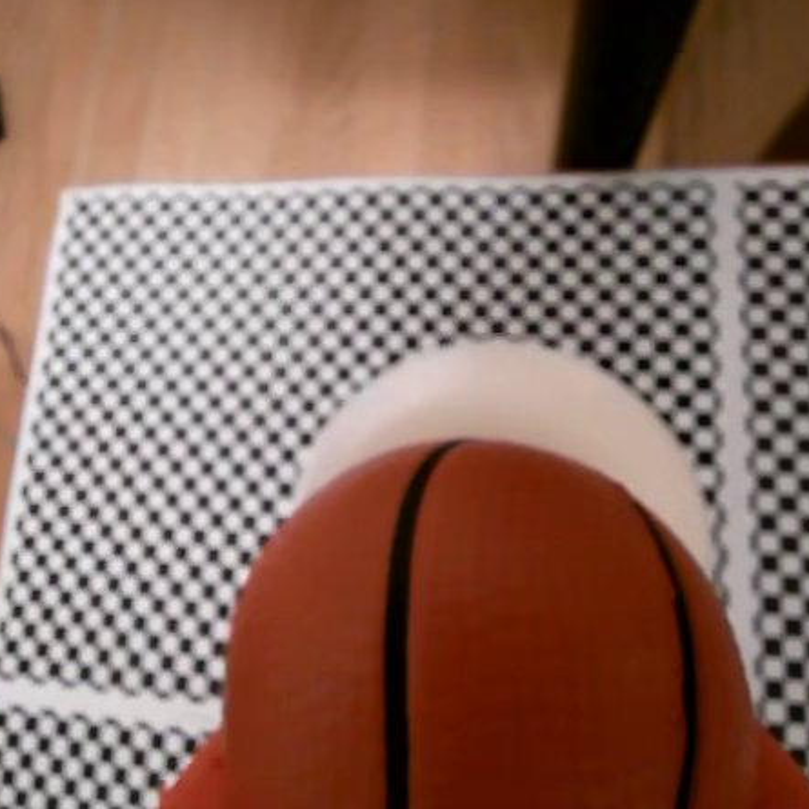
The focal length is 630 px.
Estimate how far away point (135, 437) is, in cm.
25.5
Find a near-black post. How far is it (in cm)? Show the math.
Pixel: (624, 48)
Opposite edges: (573, 44), (675, 59)
Apparent size = sqrt((675 - 573)**2 + (59 - 44)**2) = 103 px
True size ~ 3.3 cm
Depth = focal length * true size / apparent size = 630 * 3.3 / 103 = 20.2 cm
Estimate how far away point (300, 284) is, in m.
0.255
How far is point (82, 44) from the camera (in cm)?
104.0
